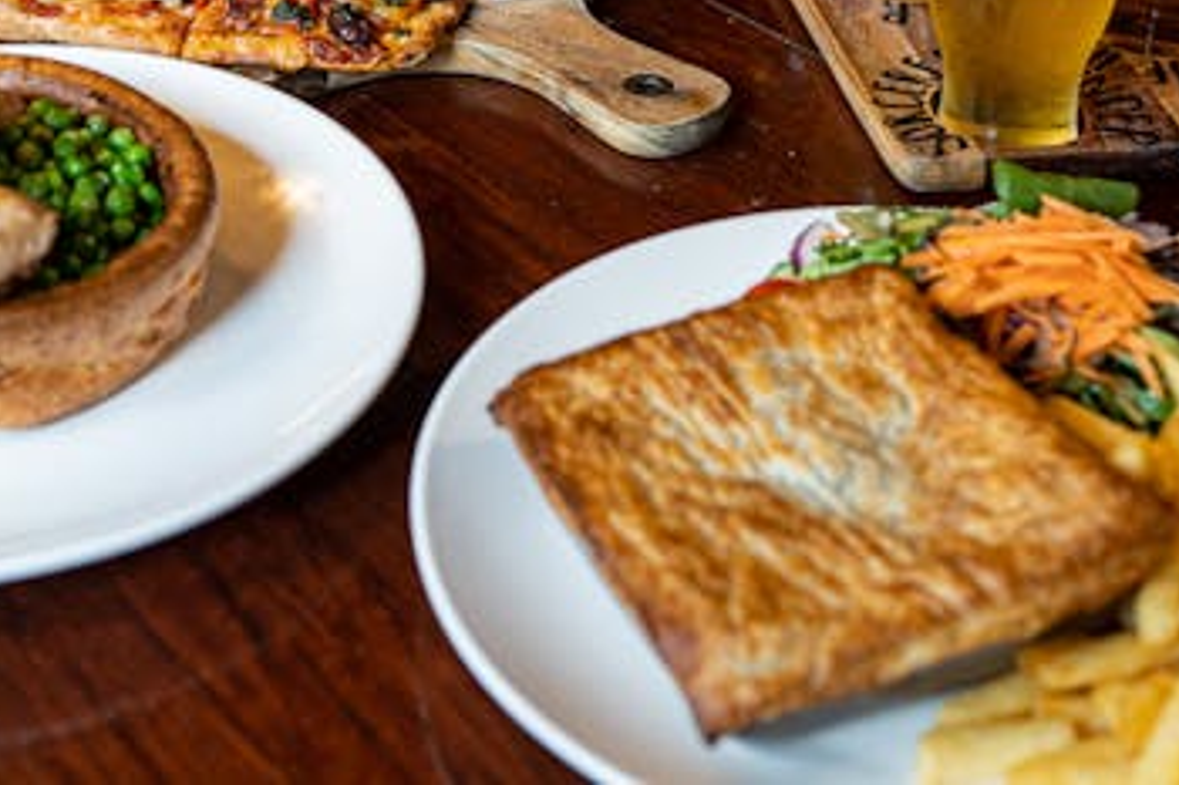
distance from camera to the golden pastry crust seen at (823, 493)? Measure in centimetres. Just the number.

97.1

